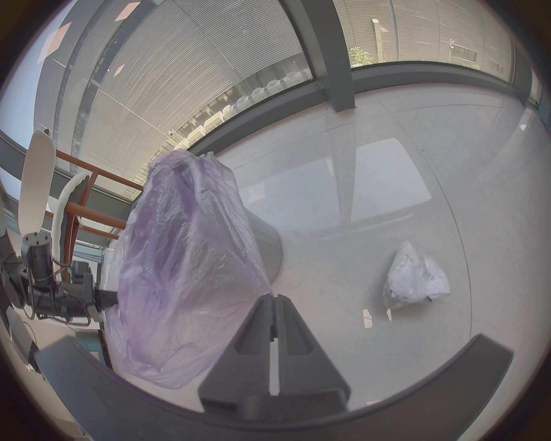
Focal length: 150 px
More than 0.7 meters between the camera and the point at (300, 112)? Yes or no? no
nearer the camera? the point at (325, 165) or the point at (352, 228)
Reply in plain English. The point at (352, 228) is the nearer one.
the point at (402, 198) further than 0.1 meters from cam
Yes or no? yes
How far is the point at (265, 106) from me, looking through this camera? Reply in plain English. The camera is 0.430 meters from the point at (265, 106).
how far the point at (402, 198) from the point at (352, 228)
Reply in plain English. They're about 0.127 meters apart.
Estimate the camera's range to the point at (392, 237). Reply in plain English. It's about 0.236 meters away.
